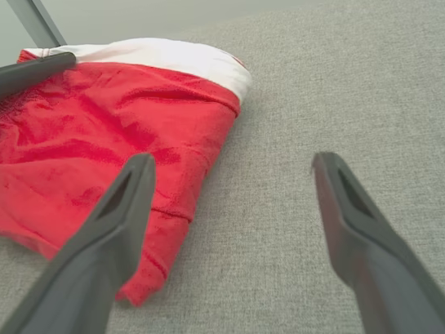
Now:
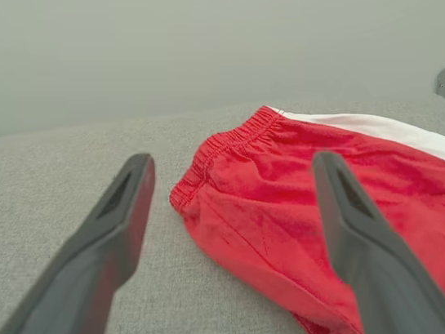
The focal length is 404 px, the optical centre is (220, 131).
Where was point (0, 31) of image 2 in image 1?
out of view
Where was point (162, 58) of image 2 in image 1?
out of view
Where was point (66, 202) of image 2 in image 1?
hidden
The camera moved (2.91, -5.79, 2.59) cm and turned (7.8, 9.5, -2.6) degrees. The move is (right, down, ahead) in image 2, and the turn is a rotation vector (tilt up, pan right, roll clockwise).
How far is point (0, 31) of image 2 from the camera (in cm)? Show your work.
Match in image 1: out of view, so can't triangulate
Estimated depth ≈ 71.1 cm
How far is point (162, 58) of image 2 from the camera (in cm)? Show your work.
Match in image 1: out of view, so can't triangulate
Estimated depth ≈ 71.6 cm
